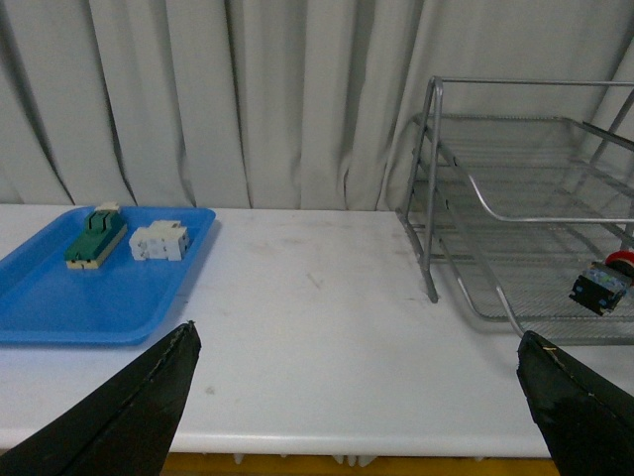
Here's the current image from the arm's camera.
When you look at this photo, can you tell me which of the two, the white block at column 161, row 241 or the button at column 601, row 286, is positioned farther away from the camera that took it?
The white block
For this image, determine the depth of the green-and-cream switch at column 96, row 237.
59.1 cm
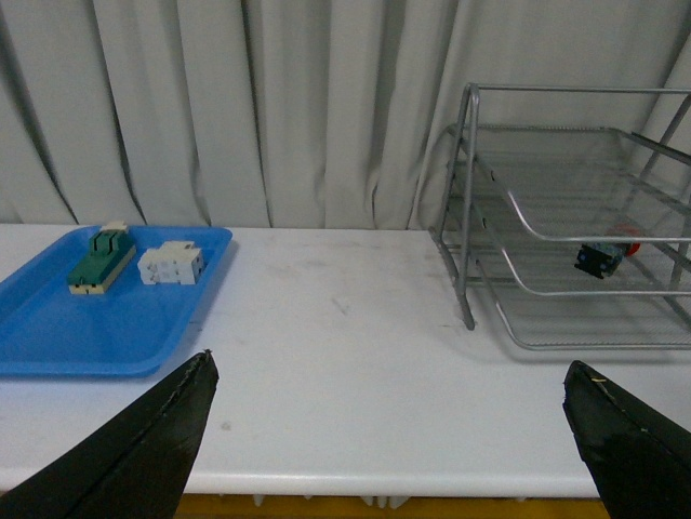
When you look at this photo, can you tell me which of the two, the green-and-cream switch at column 102, row 261 or point column 87, row 380, is positioned farther away from the camera that took it?
The green-and-cream switch at column 102, row 261
For this image, determine the depth of the white block at column 170, row 265.
58.2 cm
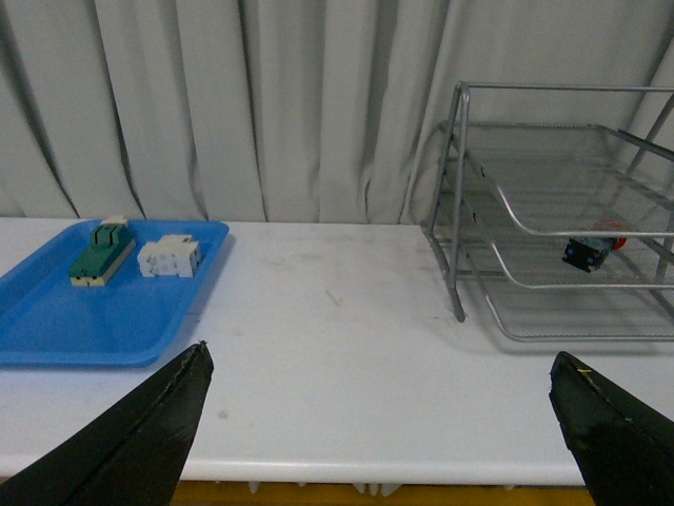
When you look at this photo, can you tell me which of the two, point column 645, row 438 or point column 390, row 352, is positioned farther away from the camera that took it?
Point column 390, row 352
For this image, determine the depth of point column 166, row 488.
8.2 cm
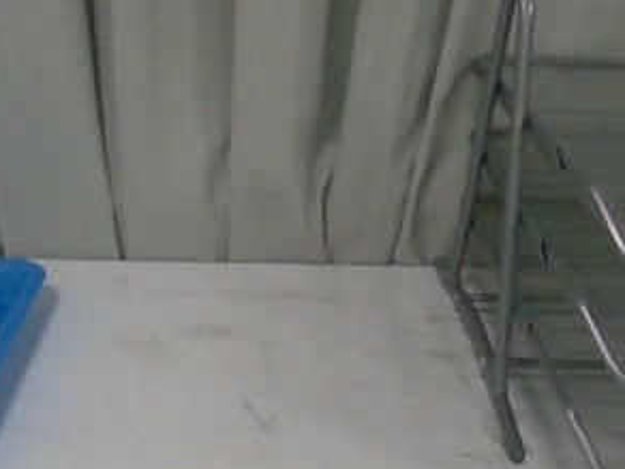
When you look at this photo, can you tell me which of the two, point column 377, row 258 or the rack at column 506, row 217, is positioned farther away from the camera that took it?
Point column 377, row 258
For this image, determine the depth of point column 125, row 78.
65.9 cm
